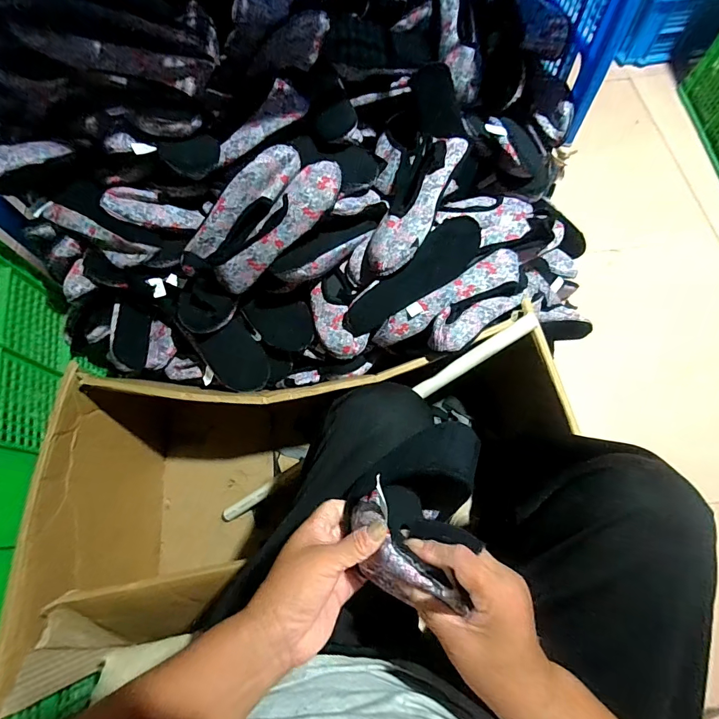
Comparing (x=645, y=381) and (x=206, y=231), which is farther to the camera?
(x=645, y=381)

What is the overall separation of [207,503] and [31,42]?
31.12 inches

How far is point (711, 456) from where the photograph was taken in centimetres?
110.3

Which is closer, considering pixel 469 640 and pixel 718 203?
pixel 469 640

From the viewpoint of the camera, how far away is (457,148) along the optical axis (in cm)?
65.2

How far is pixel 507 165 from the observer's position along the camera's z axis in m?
0.73

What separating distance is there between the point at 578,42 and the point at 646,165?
811mm

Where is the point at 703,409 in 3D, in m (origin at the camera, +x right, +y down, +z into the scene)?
(0.974, 0.142, 1.150)

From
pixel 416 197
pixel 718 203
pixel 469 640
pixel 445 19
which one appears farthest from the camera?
pixel 718 203

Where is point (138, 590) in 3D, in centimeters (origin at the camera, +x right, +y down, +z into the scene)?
(-29.2, 30.6, 53.7)

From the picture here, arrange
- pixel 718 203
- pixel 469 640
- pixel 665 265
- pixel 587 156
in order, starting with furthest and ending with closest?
pixel 587 156 > pixel 665 265 > pixel 718 203 > pixel 469 640

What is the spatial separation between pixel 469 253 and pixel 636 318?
101.4 centimetres

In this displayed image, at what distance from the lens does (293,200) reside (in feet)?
1.98

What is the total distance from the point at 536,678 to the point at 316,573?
0.17 m

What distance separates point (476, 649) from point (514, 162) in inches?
28.38

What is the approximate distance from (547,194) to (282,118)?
0.59 m

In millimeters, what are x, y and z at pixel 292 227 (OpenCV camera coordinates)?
(-102, -202, 620)

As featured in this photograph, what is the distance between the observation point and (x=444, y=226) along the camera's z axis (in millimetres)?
667

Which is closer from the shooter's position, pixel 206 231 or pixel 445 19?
pixel 206 231

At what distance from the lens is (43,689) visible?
0.52 metres

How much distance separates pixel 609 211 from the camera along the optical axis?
1419 mm

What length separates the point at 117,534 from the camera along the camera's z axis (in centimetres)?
72.9

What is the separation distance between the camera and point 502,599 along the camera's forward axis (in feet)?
0.93
